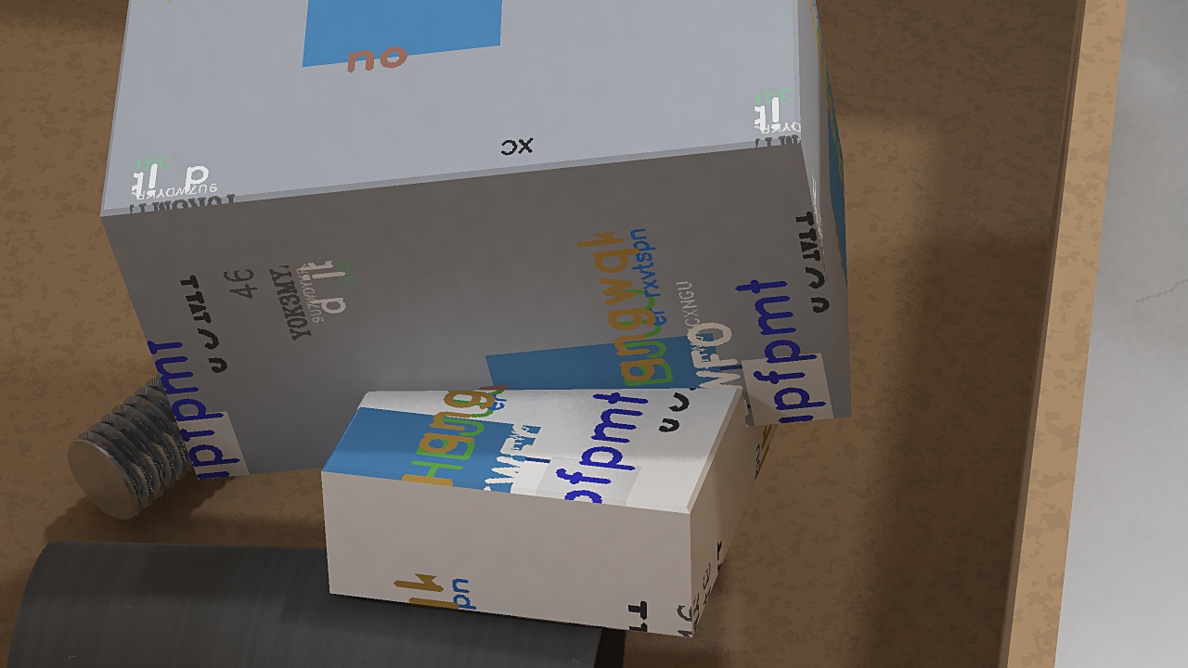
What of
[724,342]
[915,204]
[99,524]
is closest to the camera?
[724,342]

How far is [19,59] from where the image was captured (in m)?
0.91

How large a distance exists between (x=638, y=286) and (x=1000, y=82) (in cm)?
22.5

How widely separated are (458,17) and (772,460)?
0.16 meters

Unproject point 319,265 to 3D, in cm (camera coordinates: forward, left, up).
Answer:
(70.6, 4.8, 1.2)

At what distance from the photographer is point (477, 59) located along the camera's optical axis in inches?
27.83

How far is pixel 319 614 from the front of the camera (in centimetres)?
72.3

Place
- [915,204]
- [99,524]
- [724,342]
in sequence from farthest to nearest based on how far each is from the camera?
[915,204]
[99,524]
[724,342]

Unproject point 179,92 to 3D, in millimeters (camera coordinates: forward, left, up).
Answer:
(714, 73, 42)

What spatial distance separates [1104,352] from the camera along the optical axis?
2.825 ft

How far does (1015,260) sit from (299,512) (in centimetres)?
16.7

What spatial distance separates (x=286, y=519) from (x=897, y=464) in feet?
0.41

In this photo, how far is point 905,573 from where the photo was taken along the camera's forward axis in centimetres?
81.6

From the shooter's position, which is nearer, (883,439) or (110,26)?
(883,439)

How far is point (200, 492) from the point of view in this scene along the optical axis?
82.8 centimetres

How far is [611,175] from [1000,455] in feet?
0.58

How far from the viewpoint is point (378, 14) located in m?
0.72

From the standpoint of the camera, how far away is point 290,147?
0.70m

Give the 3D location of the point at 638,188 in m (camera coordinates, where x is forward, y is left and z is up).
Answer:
(0.691, -0.007, 0.025)

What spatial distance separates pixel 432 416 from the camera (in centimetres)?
72.3

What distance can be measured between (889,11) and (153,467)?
220mm

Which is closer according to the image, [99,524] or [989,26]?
[99,524]

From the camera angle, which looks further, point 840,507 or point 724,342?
point 840,507
